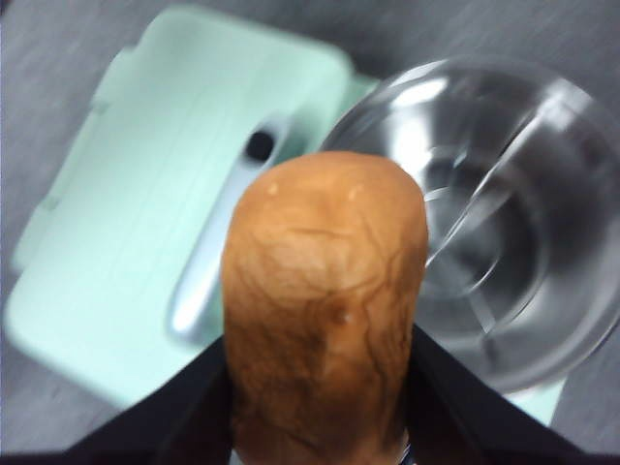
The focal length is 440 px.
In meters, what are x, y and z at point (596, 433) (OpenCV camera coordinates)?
(0.190, 0.138, 0.297)

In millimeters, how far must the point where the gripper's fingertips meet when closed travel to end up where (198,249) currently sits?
131

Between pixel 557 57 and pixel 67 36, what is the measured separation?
45.5 centimetres

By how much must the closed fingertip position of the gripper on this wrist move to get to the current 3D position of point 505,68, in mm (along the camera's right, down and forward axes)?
(85, -104, 78)

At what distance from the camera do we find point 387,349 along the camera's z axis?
0.084 metres

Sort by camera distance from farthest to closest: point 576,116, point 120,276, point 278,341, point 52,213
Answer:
point 52,213 > point 120,276 > point 576,116 > point 278,341

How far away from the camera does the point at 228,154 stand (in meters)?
0.278

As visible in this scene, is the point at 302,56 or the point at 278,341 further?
the point at 302,56

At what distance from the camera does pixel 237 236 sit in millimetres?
89

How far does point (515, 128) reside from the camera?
214 millimetres

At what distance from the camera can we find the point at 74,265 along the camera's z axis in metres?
0.288

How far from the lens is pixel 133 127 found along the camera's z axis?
30.0cm

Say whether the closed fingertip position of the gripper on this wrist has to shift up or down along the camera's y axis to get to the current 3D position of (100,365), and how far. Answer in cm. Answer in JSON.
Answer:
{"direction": "down", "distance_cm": 5.5}

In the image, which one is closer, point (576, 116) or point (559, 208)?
point (576, 116)

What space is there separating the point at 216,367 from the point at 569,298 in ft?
0.572

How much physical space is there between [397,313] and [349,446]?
2.7cm

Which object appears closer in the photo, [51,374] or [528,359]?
[528,359]

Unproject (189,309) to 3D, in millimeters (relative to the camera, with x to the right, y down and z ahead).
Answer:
(-68, 42, 233)

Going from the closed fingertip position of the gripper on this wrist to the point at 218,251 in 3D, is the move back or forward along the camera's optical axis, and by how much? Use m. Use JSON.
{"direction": "forward", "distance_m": 0.109}

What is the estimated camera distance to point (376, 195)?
0.088 meters

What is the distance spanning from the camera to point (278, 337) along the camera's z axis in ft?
0.269

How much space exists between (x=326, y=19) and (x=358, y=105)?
220 millimetres

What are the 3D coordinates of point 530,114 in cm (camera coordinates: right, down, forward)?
(10.0, -5.5, 20.6)

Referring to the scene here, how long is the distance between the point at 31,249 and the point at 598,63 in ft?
1.451

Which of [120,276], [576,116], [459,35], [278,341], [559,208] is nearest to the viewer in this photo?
[278,341]

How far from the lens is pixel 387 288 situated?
82 mm
